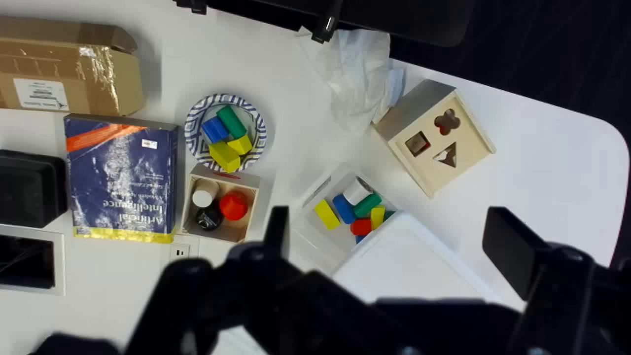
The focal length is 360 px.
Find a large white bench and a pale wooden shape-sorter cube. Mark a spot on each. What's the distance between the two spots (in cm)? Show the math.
Large white bench: pixel (552, 143), depth ≈ 77.1 cm
Pale wooden shape-sorter cube: pixel (434, 138), depth ≈ 62.3 cm
Gap in the image plane ≈ 29.8 cm
Depth gap = 77.1 - 62.3 = 14.8 cm
Distance = √(gap in the image plane² + depth gap²) = √(29.8² + 14.8²) = 33.3 cm
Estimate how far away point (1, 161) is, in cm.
63.4
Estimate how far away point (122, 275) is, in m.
0.799
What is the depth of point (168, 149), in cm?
65.5
